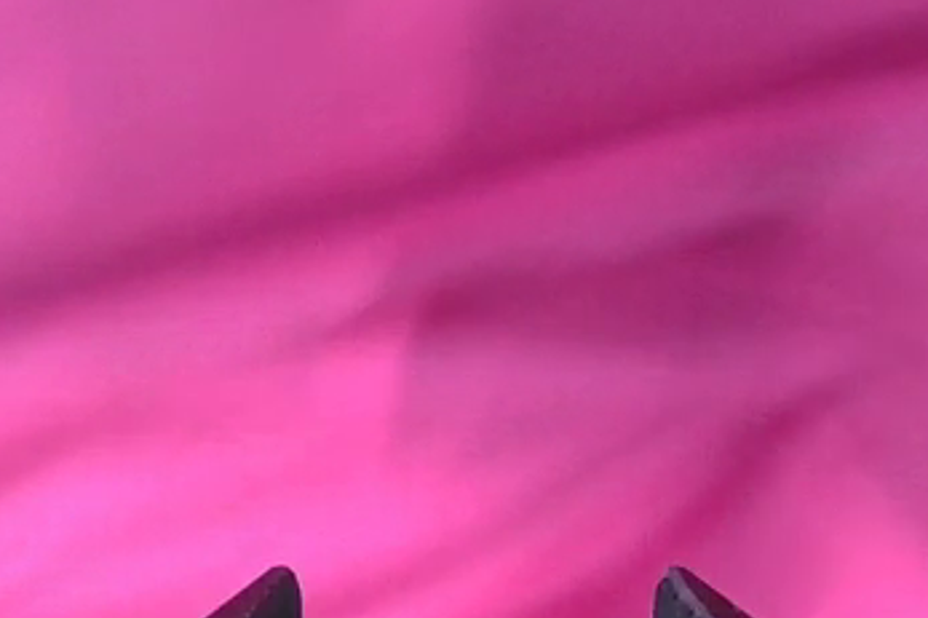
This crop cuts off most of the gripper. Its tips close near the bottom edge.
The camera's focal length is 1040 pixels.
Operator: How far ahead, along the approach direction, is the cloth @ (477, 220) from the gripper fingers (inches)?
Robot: Around 1.7 in
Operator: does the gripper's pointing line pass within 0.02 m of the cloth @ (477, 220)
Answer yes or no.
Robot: No
